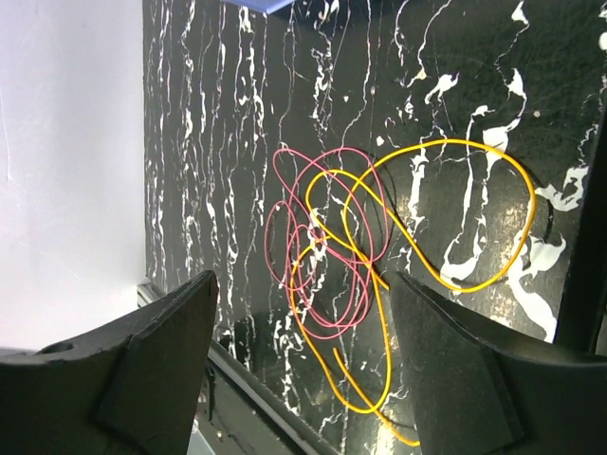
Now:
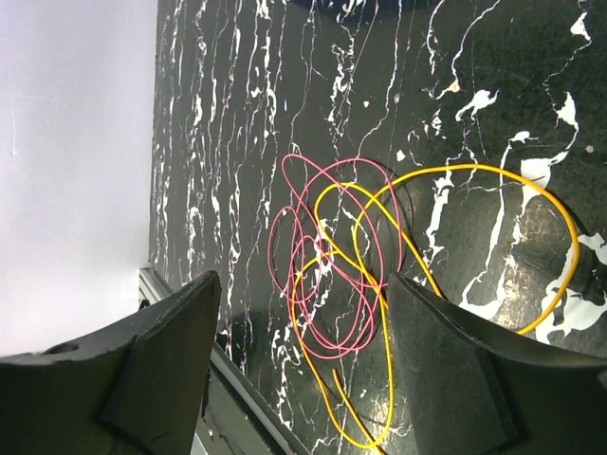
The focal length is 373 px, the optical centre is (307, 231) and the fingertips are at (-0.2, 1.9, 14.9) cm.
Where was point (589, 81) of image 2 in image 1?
[531, 58]
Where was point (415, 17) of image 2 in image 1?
[383, 18]
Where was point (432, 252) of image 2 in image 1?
[414, 223]
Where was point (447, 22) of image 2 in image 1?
[410, 20]
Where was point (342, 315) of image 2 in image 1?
[339, 294]
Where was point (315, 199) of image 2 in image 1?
[305, 190]
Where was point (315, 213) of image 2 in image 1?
[307, 203]
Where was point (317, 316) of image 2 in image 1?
[315, 300]
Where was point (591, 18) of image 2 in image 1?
[527, 6]
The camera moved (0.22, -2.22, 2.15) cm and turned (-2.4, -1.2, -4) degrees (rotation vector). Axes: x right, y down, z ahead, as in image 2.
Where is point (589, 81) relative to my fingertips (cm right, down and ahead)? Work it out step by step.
Match in image 1: (531, 58)
Lens distortion: small
Corrected for the turn = (531, 58) rotated by (2.4, 1.2, 4) degrees = (559, 53)
Shift in x = 559 - 589 = -30 px
Pixels from centre = 559 - 307 = 252 px
Depth = (focal length × move right - pixels from centre × move ahead) / shift = (373 × 0.22 - 252 × 2.15) / (-30) = (82.06 - 541.8) / (-30) = -459.74 / (-30) = 15.3 cm
Right of the camera ≈ 11.8 cm
Down from the camera ≈ -6.2 cm
From the fingertips = (right, down, depth) - fingertips = (11.8, -6.2, 15.3) - (-0.2, 1.9, 14.9) = (12.0, -8.1, 0.4) cm
Between the fingers? no
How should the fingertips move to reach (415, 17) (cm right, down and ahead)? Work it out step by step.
Match in image 1: (383, 18)
Lens distortion: small
Corrected for the turn = (383, 18) rotated by (2.4, 1.2, 4) degrees = (409, 2)
Shift in y = 2 - 17 = -15 px
Pixels from centre = 2 - 231 = -229 px
Depth = (focal length × move down - pixels from centre × move ahead) / shift = (373 × (-2.22) - (-229) × 2.15) / (-15) = (-828.06 - (-492.35)) / (-15) = -335.71 / (-15) = 22.4 cm
Right of the camera ≈ 6.6 cm
Down from the camera ≈ -13.0 cm
From the fingertips = (right, down, depth) - fingertips = (6.6, -13.0, 22.4) - (-0.2, 1.9, 14.9) = (6.8, -14.9, 7.5) cm
Between the fingers? no
